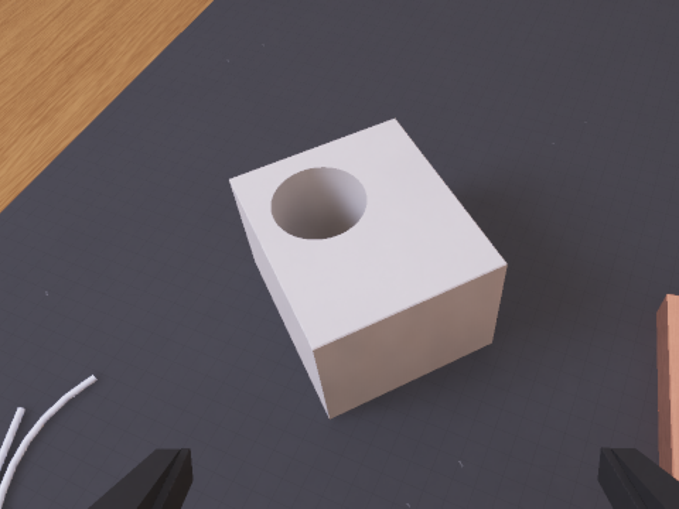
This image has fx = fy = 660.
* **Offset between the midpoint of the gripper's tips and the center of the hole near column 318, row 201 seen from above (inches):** 5.1
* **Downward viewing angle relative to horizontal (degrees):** 53
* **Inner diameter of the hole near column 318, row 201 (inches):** 1.6
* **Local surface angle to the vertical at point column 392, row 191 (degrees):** 90
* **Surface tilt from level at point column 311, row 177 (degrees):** 90
